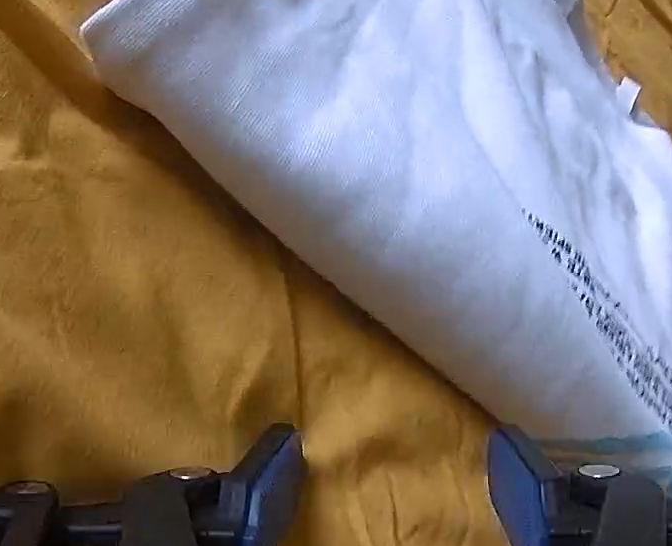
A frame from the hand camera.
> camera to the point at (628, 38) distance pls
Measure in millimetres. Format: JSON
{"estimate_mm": 527}
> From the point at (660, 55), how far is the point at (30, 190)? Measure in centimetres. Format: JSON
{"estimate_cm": 57.2}
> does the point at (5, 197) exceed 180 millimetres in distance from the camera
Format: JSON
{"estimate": false}
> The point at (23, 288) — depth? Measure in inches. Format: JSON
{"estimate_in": 4.9}
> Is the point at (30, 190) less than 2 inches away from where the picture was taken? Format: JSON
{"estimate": false}
